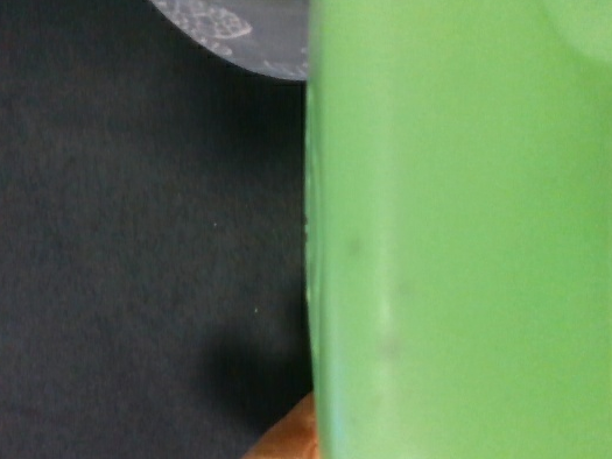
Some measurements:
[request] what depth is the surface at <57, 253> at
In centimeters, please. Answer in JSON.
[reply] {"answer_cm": 29.0}
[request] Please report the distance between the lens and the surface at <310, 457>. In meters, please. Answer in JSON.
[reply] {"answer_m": 0.230}
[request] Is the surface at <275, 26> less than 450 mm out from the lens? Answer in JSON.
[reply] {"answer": true}
